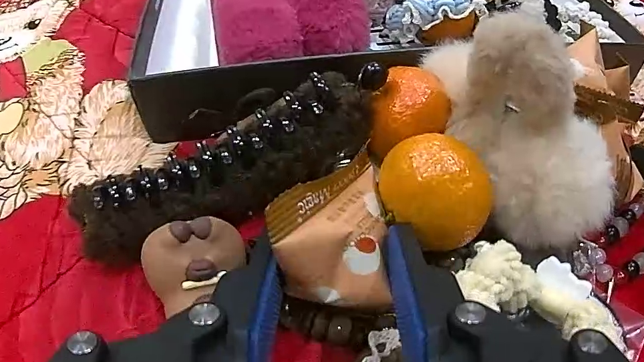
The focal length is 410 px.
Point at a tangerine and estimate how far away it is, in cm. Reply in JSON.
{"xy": [435, 190], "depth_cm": 12.1}
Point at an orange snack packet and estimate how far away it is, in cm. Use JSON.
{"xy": [336, 249], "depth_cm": 10.9}
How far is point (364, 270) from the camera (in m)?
0.110
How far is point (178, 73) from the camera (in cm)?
15.6
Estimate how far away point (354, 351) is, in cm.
12.1
